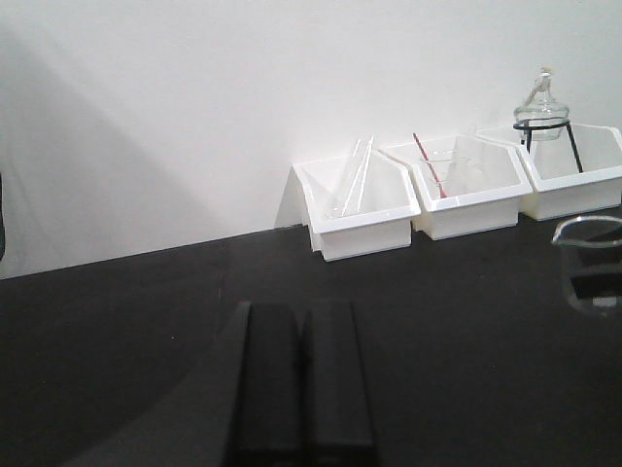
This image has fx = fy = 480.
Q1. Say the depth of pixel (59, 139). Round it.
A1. 80 cm.

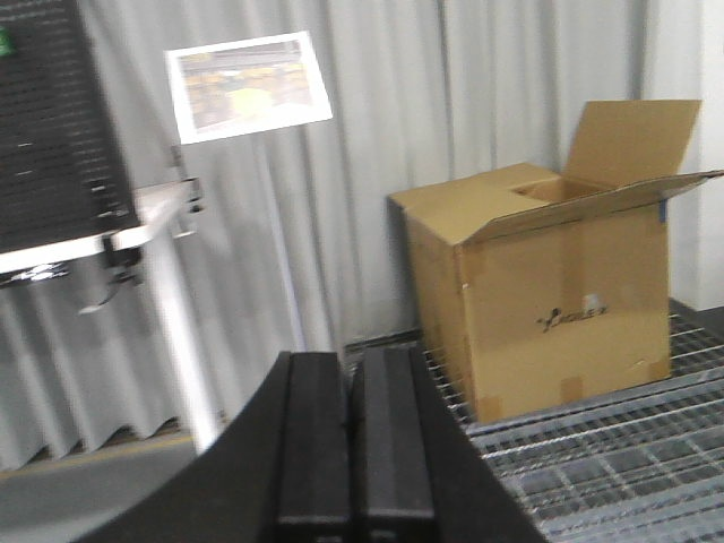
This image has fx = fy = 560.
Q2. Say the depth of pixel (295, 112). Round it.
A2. 112 cm.

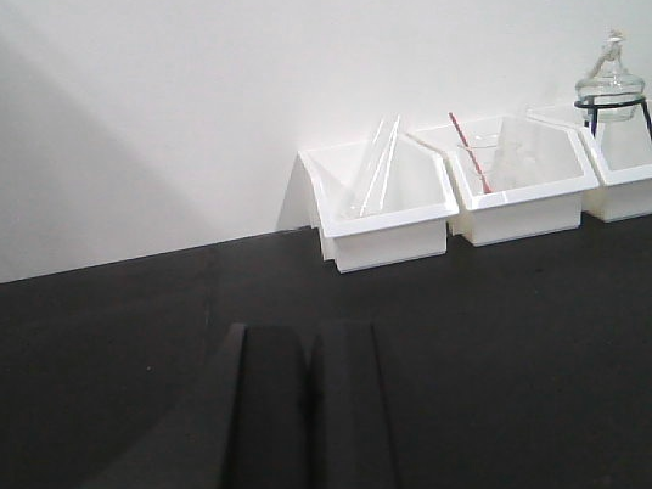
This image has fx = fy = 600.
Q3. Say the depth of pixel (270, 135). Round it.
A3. 83 cm.

